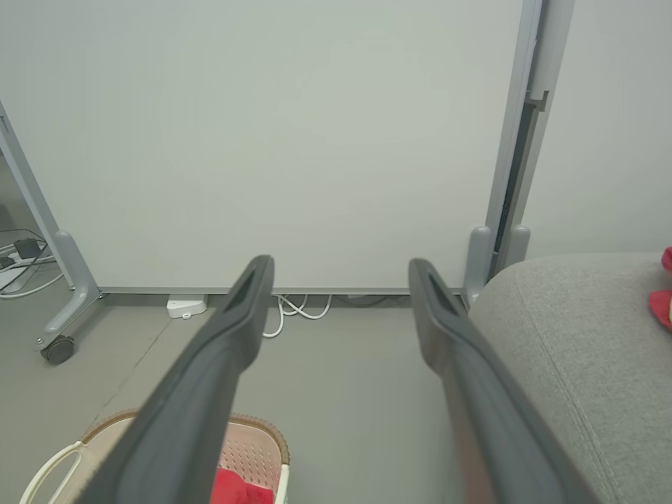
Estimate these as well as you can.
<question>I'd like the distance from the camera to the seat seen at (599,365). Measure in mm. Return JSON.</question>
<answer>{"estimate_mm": 271}</answer>
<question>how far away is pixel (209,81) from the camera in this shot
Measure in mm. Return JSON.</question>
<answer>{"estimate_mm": 602}</answer>
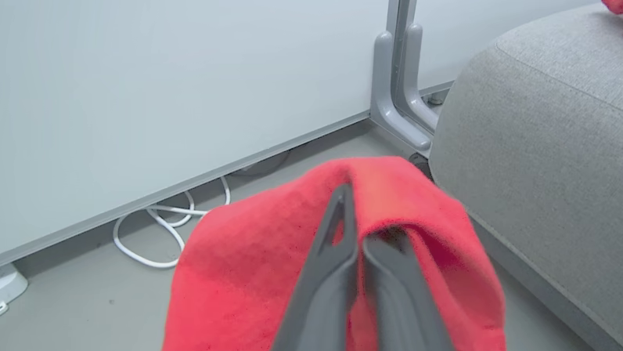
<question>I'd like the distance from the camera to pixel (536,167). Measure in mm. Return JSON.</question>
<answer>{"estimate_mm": 395}</answer>
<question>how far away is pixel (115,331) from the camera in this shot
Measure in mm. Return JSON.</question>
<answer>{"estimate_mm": 567}</answer>
